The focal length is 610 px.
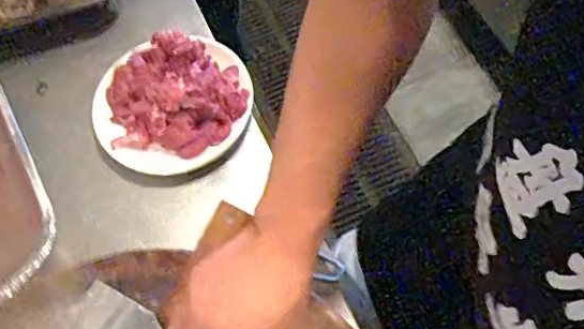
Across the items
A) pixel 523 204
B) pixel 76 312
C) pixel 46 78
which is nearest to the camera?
pixel 523 204

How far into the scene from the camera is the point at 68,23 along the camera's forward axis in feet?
2.243

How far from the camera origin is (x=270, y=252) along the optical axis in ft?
1.365

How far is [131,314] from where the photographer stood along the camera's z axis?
0.474 metres

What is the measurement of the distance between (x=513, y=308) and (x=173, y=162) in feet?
1.260

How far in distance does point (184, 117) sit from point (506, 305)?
0.389m

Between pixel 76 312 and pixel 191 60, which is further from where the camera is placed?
pixel 191 60

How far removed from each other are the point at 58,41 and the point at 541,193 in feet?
1.881

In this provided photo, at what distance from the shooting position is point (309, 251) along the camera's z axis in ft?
1.356

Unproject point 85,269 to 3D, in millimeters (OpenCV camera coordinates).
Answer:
(-166, 84, 490)

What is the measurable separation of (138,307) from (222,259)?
3.82 inches

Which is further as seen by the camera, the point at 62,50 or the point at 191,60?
the point at 62,50

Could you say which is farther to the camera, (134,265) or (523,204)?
(134,265)

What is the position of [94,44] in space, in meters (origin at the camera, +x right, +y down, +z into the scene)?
(-0.228, -0.138, 0.699)

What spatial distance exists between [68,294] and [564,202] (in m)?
0.375

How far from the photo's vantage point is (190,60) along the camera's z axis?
0.620 meters

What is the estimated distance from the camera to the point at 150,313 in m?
0.474

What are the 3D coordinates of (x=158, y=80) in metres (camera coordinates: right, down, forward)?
(-0.136, -0.085, 0.616)

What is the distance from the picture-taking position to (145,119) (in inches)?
23.78

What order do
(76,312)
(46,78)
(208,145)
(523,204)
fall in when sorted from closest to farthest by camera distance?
(523,204)
(76,312)
(208,145)
(46,78)

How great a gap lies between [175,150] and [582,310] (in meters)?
0.425

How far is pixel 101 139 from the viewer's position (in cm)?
63.5

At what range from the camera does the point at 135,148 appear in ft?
2.007
